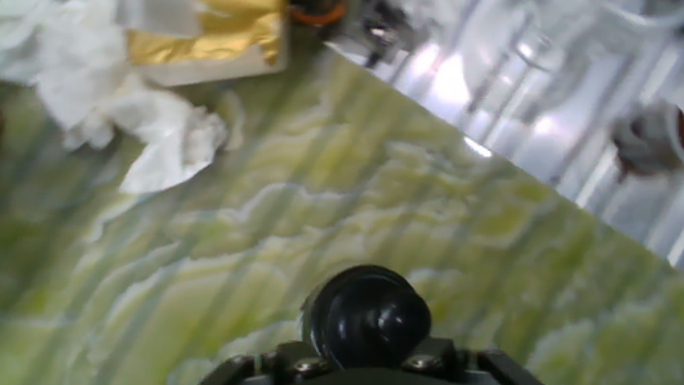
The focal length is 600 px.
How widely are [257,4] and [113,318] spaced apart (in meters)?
0.227

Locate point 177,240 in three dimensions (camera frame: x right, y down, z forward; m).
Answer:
(-0.111, 0.032, 0.413)

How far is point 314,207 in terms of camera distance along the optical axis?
1.362 ft

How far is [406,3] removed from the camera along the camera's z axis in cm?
38.7

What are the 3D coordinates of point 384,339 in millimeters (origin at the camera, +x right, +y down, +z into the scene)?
(19, 65, 264)

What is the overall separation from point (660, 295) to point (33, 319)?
430mm

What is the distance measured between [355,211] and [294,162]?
5.4cm

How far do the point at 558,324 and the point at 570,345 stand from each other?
1.7 centimetres

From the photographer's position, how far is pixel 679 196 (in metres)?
0.420

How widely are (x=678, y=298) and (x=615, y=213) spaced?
0.075m

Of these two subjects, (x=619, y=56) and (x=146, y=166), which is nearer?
(x=146, y=166)

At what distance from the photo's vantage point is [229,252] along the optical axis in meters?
0.414

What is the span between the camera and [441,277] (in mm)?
415

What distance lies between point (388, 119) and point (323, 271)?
0.115 meters

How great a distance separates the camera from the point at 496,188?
41.7 centimetres

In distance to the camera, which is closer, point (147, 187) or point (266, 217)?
point (147, 187)

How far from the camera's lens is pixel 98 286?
1.351 feet

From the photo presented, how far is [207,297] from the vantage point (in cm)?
41.3

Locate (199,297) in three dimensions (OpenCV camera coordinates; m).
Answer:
(-0.096, 0.071, 0.413)

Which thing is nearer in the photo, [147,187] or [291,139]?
[147,187]

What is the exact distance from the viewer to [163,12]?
13.22 inches
